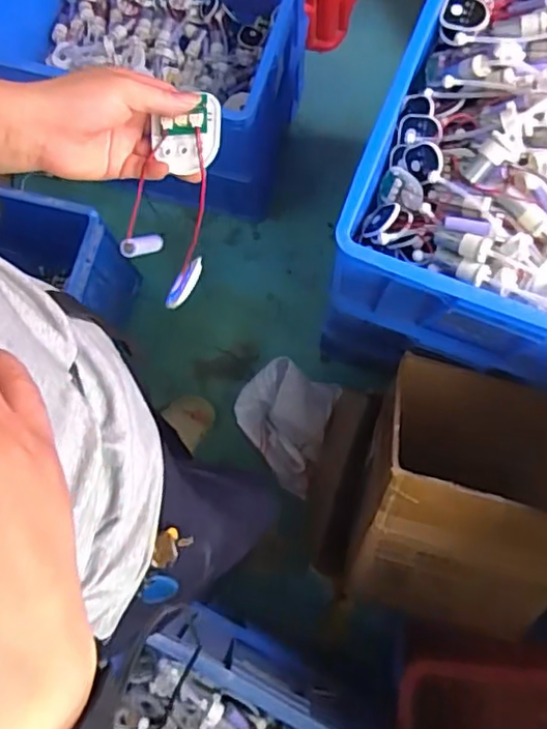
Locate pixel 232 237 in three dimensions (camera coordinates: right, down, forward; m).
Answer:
(-0.097, -0.311, 1.497)

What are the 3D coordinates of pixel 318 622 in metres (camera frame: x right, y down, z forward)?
(0.091, 0.501, 1.345)

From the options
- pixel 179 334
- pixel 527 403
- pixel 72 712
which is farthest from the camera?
pixel 179 334

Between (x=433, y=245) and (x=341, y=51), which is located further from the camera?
(x=341, y=51)

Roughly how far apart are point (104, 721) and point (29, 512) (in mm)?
63

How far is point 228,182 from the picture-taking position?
4.077 feet

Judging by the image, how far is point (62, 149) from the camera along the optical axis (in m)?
0.395

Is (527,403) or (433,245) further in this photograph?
(527,403)

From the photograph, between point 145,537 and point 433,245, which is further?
point 433,245

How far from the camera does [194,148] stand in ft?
1.417

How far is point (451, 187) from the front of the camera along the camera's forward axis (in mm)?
731

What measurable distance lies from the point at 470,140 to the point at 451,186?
0.071m

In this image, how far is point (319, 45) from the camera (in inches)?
63.22

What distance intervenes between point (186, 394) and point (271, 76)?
0.698 metres

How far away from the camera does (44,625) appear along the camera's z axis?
0.182 m

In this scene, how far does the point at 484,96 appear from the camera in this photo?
0.761 meters

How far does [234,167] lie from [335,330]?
383mm

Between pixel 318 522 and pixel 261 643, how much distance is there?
0.739ft

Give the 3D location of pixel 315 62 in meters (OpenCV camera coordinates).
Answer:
(0.135, -0.957, 1.880)

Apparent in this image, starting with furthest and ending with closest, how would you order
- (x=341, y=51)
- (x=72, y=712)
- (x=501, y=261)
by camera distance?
(x=341, y=51)
(x=501, y=261)
(x=72, y=712)

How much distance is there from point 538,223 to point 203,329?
0.910 meters

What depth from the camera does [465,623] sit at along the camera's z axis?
3.330 ft

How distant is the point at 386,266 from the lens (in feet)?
2.290
